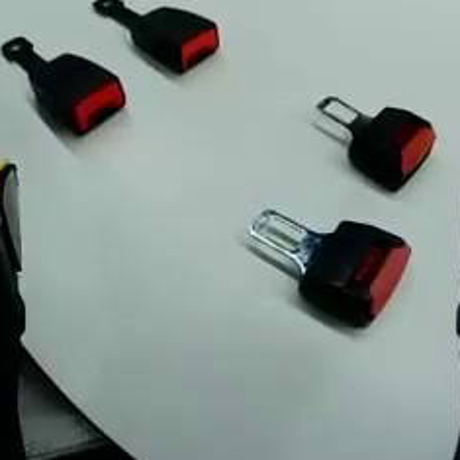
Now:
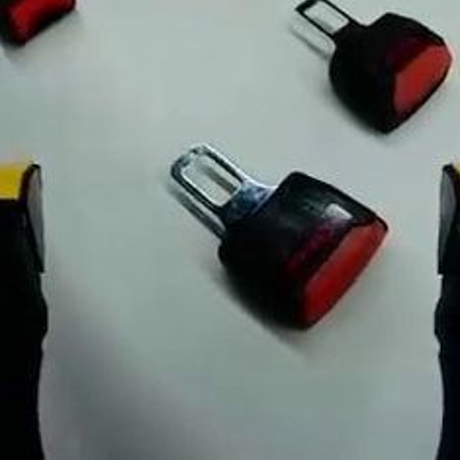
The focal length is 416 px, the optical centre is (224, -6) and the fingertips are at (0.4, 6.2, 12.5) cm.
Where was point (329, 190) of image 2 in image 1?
[373, 230]
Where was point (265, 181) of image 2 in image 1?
[321, 229]
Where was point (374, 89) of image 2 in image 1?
[387, 160]
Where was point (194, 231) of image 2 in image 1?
[269, 273]
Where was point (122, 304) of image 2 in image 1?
[221, 333]
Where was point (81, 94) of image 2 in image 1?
[149, 179]
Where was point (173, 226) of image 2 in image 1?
[251, 271]
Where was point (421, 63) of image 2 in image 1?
[416, 141]
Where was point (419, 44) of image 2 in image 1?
[414, 127]
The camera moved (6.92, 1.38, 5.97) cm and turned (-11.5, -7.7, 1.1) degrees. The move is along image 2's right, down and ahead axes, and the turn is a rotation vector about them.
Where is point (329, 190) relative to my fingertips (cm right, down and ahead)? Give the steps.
Match in image 1: (373, 230)
Lens distortion: too large to triangulate
Estimated depth ≈ 13.4 cm
Right of the camera ≈ 3.8 cm
Down from the camera ≈ 7.1 cm
Offset = (right, down, depth) - fingertips = (3.8, 7.1, 13.4) - (0.4, 6.2, 12.5) = (3.4, 0.9, 0.9) cm
Between the fingers? maybe
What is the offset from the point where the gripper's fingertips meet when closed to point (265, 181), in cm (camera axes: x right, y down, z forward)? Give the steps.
Match in image 1: (321, 229)
Lens distortion: too large to triangulate
Estimated depth ≈ 17.5 cm
Right of the camera ≈ 1.8 cm
Down from the camera ≈ 8.5 cm
Offset = (right, down, depth) - fingertips = (1.8, 8.5, 17.5) - (0.4, 6.2, 12.5) = (1.4, 2.3, 5.0) cm
Between the fingers? no
